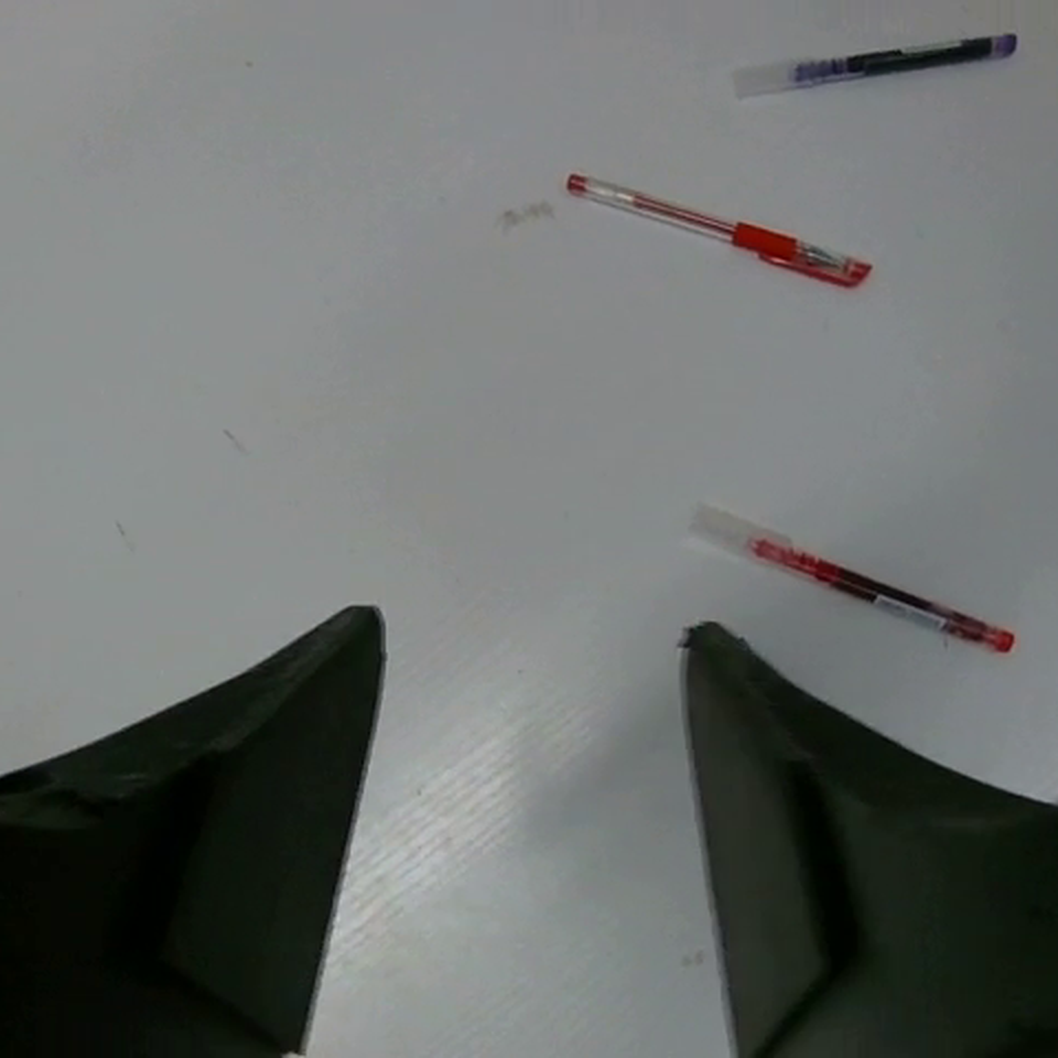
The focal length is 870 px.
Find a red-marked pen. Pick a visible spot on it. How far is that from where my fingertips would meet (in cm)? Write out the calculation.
Where the fingertips would meet: pixel (526, 634), depth ~ 14.9 cm
Red-marked pen: pixel (785, 252), depth ~ 40.6 cm
Forward = object depth - fingertip depth = 40.6 - 14.9 = 25.7 cm
Right of the fingertips ~ 11.1 cm
Down from the fingertips ~ -15.1 cm
Distance = sqrt(forward**2 + right**2 + down**2) = sqrt(25.7**2 + 11.1**2 + (-15.1)**2) = 31.8 cm
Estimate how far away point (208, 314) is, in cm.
41.1
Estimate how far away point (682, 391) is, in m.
0.39
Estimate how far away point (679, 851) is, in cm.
34.5
